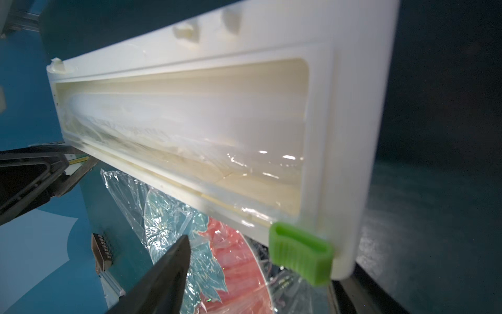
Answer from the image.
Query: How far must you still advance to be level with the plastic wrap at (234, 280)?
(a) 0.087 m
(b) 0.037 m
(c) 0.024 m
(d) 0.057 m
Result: (d)
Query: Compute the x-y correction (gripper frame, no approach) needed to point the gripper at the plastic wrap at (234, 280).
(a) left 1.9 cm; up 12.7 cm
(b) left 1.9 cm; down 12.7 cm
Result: (b)
